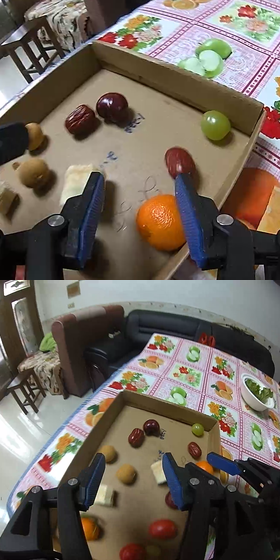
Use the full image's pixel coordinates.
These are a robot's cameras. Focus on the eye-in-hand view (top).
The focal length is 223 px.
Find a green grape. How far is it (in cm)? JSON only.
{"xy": [215, 124], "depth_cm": 16.5}
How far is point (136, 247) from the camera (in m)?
0.14
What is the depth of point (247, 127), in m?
0.16
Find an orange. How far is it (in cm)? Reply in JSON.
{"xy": [159, 222], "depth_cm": 11.9}
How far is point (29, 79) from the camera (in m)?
1.70
